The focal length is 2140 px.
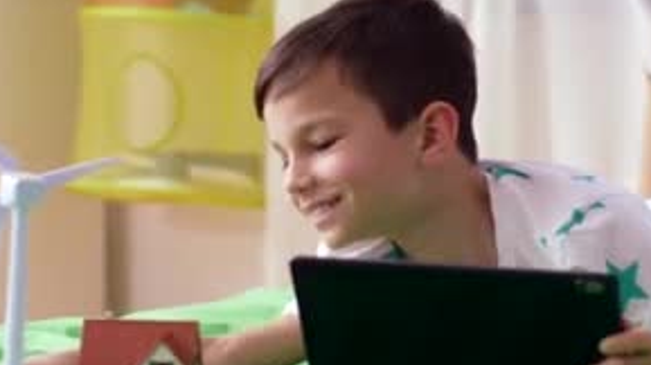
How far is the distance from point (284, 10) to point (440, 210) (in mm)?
1456

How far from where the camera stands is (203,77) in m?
3.23

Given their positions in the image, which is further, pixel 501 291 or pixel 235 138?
pixel 235 138

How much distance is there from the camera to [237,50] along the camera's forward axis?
3235 mm

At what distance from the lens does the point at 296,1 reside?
322 cm

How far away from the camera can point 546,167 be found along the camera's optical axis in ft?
6.11

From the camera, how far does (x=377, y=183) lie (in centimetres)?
170

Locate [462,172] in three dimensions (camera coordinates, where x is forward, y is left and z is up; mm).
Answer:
(1813, -116, 9)

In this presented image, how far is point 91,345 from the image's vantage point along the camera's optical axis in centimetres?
152

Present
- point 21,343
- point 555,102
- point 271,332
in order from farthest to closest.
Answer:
point 555,102, point 271,332, point 21,343

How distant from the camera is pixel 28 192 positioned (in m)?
1.48

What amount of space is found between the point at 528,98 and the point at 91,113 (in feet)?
2.24

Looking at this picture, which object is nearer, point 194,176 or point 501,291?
point 501,291

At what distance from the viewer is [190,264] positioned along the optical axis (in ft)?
11.9

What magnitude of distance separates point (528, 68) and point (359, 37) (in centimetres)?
141

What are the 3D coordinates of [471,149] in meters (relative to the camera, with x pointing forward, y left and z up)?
(1.84, -0.13, 0.03)

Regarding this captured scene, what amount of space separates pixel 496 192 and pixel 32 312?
182cm

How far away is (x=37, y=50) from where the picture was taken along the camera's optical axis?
3476 mm

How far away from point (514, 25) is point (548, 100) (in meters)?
0.12

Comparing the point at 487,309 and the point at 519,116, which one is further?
the point at 519,116

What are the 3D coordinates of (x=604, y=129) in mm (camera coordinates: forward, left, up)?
(3025, -395, 75)

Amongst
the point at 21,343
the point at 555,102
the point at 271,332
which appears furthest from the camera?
the point at 555,102

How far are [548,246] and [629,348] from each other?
243 millimetres
